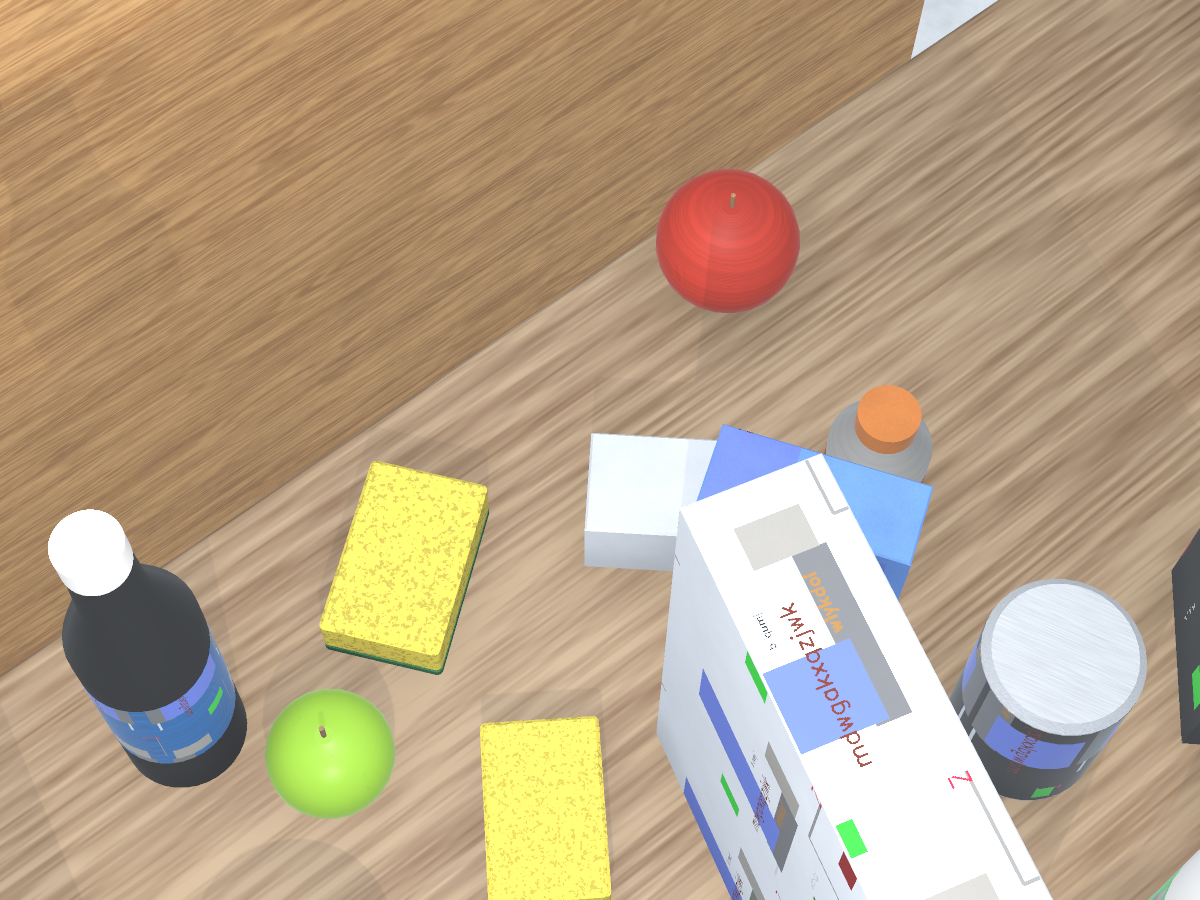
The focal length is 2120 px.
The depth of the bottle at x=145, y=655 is 88.7 cm.
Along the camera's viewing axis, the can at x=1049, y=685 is 93.6 cm out.
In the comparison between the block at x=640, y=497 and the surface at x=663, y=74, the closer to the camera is the block at x=640, y=497.
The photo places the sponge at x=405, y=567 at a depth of 104.2 cm.
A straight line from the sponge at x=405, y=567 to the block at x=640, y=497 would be 12.0 cm long.
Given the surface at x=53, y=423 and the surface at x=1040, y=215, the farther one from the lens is the surface at x=53, y=423.
